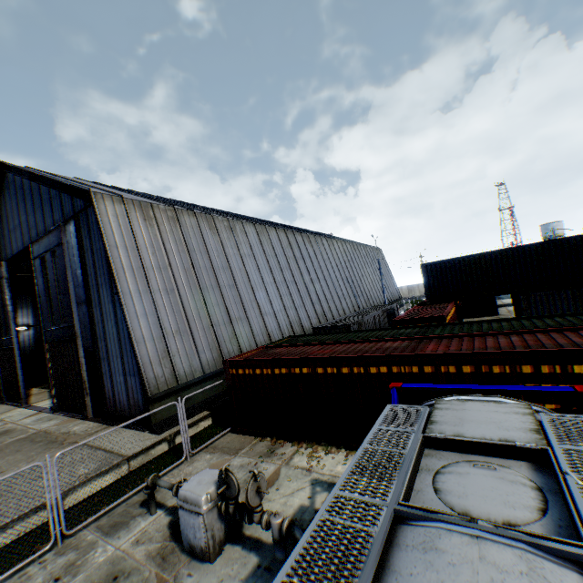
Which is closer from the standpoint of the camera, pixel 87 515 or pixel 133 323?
pixel 87 515

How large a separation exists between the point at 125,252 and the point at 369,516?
14301mm

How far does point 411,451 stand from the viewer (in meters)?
3.55

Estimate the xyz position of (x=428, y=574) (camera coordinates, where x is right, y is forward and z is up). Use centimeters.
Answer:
(98, 208, -202)

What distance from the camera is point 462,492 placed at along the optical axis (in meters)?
2.97

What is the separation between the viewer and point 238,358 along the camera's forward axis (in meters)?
12.4

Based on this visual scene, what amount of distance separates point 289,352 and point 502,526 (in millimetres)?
9756

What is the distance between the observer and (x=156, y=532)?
706 centimetres

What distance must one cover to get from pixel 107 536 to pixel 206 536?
3224 millimetres

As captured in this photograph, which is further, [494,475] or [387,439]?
[387,439]

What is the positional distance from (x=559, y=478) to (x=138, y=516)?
9286 mm

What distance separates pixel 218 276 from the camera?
17750mm

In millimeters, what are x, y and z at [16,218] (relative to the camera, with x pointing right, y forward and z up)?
(-18476, 19609, 4933)

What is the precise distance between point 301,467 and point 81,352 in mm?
13408

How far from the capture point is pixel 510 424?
3.82 meters

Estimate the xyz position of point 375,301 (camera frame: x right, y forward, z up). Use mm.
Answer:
(11481, 39719, -1427)

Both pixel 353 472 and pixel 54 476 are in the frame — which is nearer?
pixel 353 472

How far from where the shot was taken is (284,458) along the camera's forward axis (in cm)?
939

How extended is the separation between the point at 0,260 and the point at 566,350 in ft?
106

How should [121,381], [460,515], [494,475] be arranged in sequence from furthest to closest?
[121,381] → [494,475] → [460,515]

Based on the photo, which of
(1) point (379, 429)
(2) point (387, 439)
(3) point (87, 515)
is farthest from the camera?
(3) point (87, 515)

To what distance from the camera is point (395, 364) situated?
8297mm

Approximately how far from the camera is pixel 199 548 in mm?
5969
